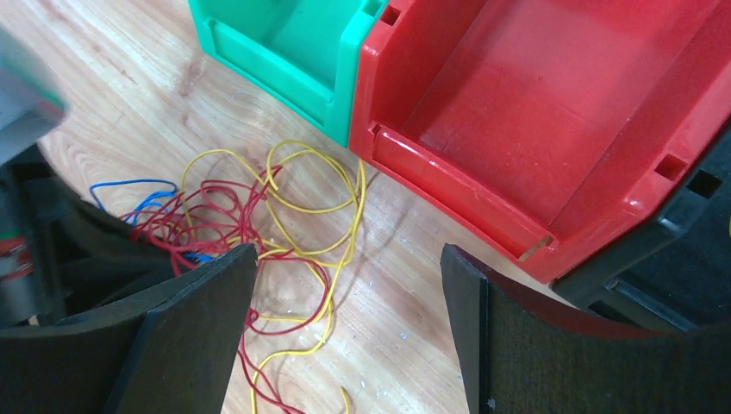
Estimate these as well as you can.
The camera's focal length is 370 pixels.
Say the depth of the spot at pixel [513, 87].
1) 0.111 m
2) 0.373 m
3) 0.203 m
3
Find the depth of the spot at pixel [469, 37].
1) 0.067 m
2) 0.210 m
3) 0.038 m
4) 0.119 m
2
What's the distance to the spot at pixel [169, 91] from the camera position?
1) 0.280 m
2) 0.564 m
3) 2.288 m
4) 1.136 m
1
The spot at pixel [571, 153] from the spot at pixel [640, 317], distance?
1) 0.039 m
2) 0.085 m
2
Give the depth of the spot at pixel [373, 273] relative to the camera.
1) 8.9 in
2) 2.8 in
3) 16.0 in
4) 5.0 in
1
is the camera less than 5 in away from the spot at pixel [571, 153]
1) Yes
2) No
2
